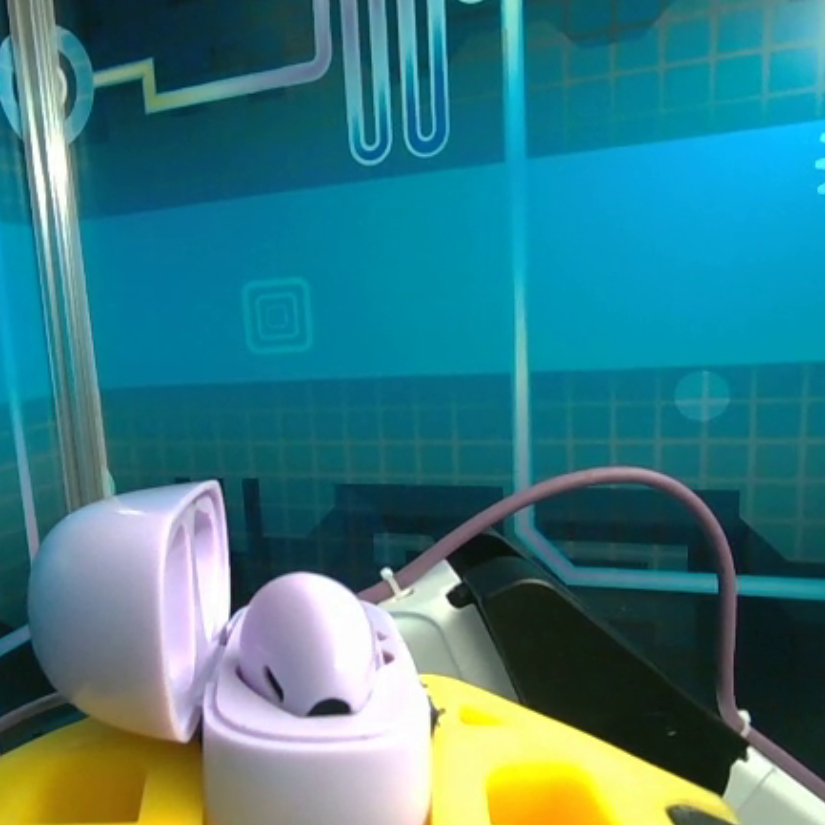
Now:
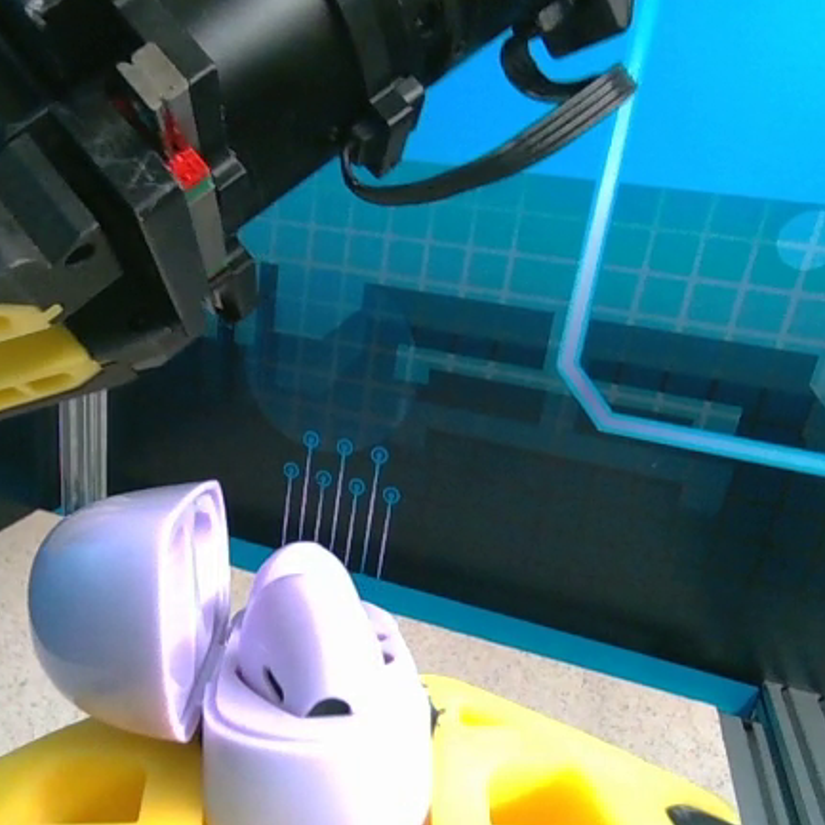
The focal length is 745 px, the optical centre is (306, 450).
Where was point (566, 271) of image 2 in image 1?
[504, 450]
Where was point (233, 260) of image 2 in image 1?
moved
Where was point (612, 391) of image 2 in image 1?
[570, 548]
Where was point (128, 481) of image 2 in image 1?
hidden
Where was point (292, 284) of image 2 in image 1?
[272, 494]
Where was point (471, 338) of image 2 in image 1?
[435, 518]
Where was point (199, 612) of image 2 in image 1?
on the gripper
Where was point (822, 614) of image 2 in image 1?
[818, 729]
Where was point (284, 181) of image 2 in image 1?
moved
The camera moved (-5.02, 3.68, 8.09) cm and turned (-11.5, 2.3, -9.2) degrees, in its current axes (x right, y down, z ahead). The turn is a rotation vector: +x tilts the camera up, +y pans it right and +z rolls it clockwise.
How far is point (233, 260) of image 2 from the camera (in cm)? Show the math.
In image 1: it moved, so can't triangulate
Depth by eye: about 16.5 cm
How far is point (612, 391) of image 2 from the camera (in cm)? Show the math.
In image 1: (570, 548)
Lens distortion: small
With the camera's turn undone = (570, 548) rotated by (11.5, -2.3, 9.2) degrees = (527, 436)
Shift in x = 527 - 612 = -85 px
Pixels from centre = 527 - 306 = 221 px
Depth = (focal length * move right - pixels from centre * move ahead) / shift = (745 * (-5.02) - 221 * 8.09) / (-85) = (-3739.9 - 1787.89) / (-85) = -5527.79 / (-85) = 65.0 cm
